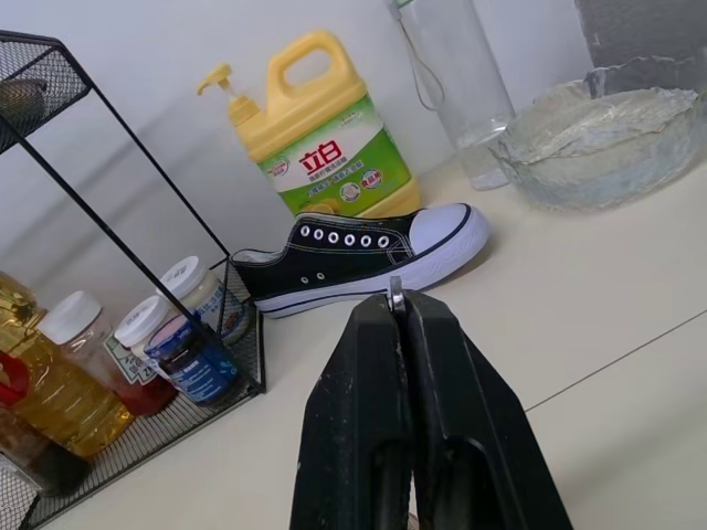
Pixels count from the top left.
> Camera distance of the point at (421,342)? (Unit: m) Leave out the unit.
0.075
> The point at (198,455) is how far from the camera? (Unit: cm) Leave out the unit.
37.4
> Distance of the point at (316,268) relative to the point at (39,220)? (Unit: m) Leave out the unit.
0.384
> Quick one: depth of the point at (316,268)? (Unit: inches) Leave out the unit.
16.8
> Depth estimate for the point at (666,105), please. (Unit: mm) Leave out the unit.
365
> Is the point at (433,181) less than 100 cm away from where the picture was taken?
yes
